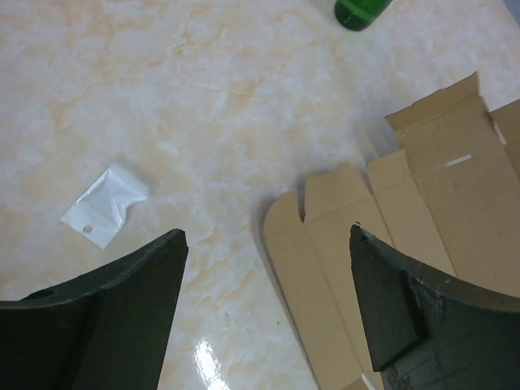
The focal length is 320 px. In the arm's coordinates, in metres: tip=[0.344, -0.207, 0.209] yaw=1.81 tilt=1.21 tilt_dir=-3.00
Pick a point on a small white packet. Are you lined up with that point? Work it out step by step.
Small white packet: pixel (96, 215)
Where the gripper would land if lowered vertically: (221, 271)
Gap right in the image ≈ -0.124 m
Gap up in the image ≈ 0.049 m
Image right, in the arm's axes = (cos(yaw), sin(yaw)) = (cos(1.81), sin(1.81)) = (-0.237, 0.972)
Image up, in the arm's axes = (-sin(yaw), cos(yaw)) = (-0.972, -0.237)
Move = gap right × image right + gap up × image up = -0.124 × (-0.237, 0.972) + 0.049 × (-0.972, -0.237) = (-0.018, -0.132) m
Target = tip + move = (0.344, -0.207) + (-0.018, -0.132) = (0.326, -0.339) m
Distance to move = √((-0.018)² + (-0.132)²) = 0.133 m
Lined up (within 0.02 m)? 0.133 ≥ 0.02, so no
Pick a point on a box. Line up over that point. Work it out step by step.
Box: pixel (443, 201)
Where the gripper would land if lowered vertically: (221, 271)
Gap right in the image ≈ 0.244 m
Gap up in the image ≈ 0.081 m
Image right, in the arm's axes = (cos(yaw), sin(yaw)) = (cos(1.81), sin(1.81)) = (-0.237, 0.972)
Image up, in the arm's axes = (-sin(yaw), cos(yaw)) = (-0.972, -0.237)
Move = gap right × image right + gap up × image up = 0.244 × (-0.237, 0.972) + 0.081 × (-0.972, -0.237) = (-0.137, 0.218) m
Target = tip + move = (0.344, -0.207) + (-0.137, 0.218) = (0.207, 0.011) m
Distance to move = √((-0.137)² + 0.218²) = 0.257 m
Lined up already (within 0.02 m)? 0.257 ≥ 0.02, so no
